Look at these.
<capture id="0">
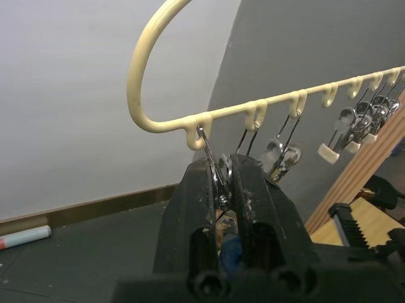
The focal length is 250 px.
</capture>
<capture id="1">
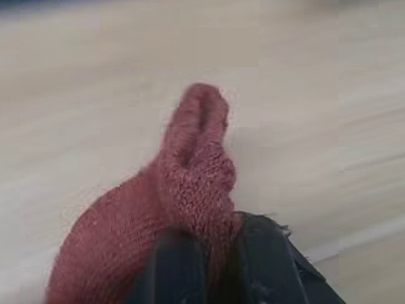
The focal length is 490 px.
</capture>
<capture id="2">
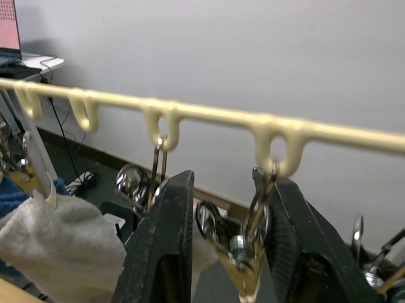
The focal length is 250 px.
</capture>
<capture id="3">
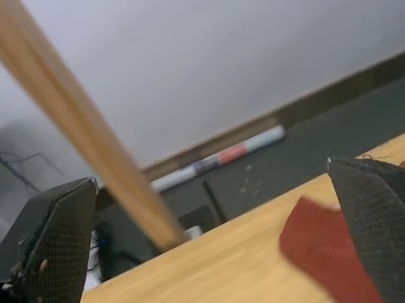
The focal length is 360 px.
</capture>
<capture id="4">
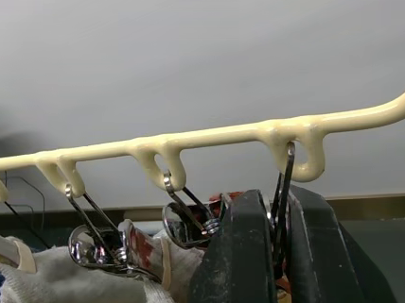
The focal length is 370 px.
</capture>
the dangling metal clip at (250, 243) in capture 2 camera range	8.2 cm
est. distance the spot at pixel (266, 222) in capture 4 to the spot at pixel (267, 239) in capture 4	0.6 cm
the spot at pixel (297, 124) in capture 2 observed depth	7.1 cm
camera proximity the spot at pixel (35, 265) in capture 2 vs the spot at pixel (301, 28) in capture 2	the spot at pixel (35, 265) in capture 2
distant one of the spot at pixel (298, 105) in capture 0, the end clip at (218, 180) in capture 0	the spot at pixel (298, 105) in capture 0
